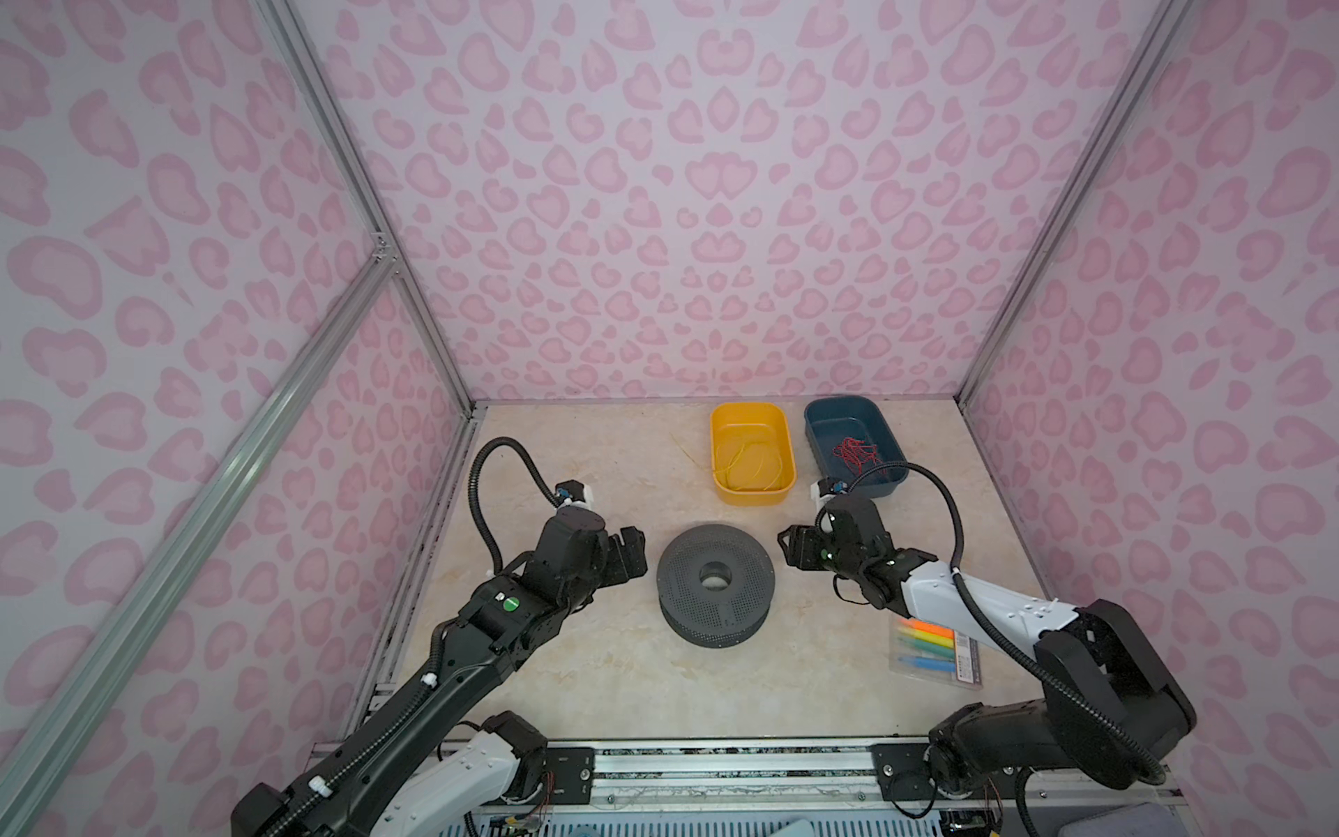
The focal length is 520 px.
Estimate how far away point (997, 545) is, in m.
0.997
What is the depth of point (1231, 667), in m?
0.673
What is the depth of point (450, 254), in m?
0.981
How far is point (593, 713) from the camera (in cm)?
81.0
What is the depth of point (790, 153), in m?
0.865
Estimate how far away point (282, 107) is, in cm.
72.8
